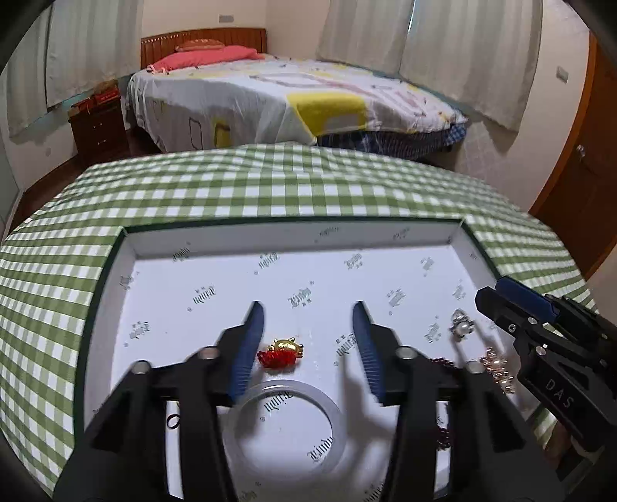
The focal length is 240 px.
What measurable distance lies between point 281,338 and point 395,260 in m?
0.125

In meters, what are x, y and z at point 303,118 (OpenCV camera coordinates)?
(-0.010, -0.231, 0.376)

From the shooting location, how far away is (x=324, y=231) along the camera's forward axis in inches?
7.69

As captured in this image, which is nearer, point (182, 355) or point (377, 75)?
point (182, 355)

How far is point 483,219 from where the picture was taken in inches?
11.40

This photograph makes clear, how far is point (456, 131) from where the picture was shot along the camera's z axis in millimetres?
1064

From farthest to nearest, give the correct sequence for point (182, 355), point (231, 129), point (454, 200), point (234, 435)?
point (231, 129)
point (454, 200)
point (182, 355)
point (234, 435)

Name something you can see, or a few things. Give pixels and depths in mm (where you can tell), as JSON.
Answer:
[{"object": "red-and-gold charm", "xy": [281, 353], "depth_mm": 134}, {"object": "clear bangle", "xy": [287, 416]}, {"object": "white tray", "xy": [115, 285], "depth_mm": 136}]

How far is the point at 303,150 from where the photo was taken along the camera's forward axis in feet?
1.163

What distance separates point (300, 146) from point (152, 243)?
27.5cm

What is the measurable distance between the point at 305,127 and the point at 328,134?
0.082m

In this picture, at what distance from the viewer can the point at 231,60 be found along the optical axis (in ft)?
4.479

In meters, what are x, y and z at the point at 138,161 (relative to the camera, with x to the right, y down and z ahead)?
(-0.320, -0.165, 0.340)

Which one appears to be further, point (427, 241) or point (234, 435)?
point (427, 241)

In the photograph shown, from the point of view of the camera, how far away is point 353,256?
20.6 centimetres

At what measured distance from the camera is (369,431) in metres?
0.111

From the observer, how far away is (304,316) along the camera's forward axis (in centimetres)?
16.3

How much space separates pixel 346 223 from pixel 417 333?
10.5 cm
